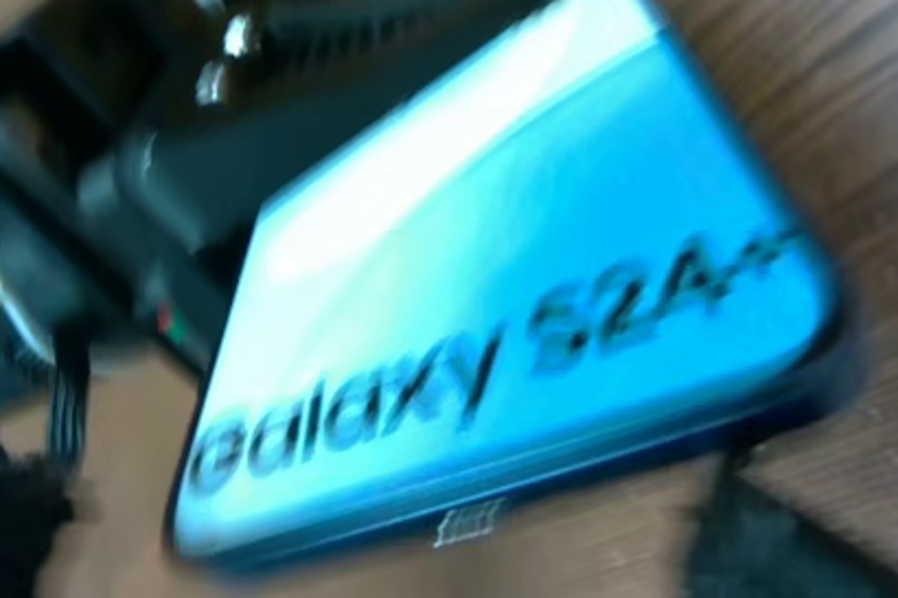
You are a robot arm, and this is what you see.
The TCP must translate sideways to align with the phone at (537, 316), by 16 millimetres right.
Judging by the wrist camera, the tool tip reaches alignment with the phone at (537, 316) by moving up.
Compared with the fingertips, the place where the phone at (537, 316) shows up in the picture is higher.
